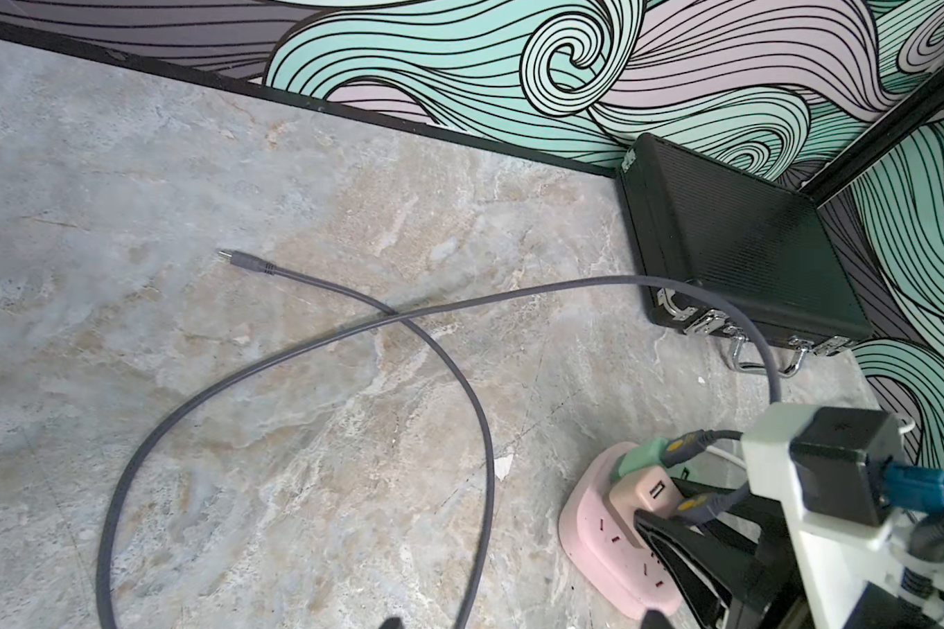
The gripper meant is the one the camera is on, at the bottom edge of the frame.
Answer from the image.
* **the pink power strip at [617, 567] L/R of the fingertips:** right
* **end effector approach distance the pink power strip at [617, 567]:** 16.0 cm
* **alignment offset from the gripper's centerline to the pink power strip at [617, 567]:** 6.4 cm right, 16.8 cm down
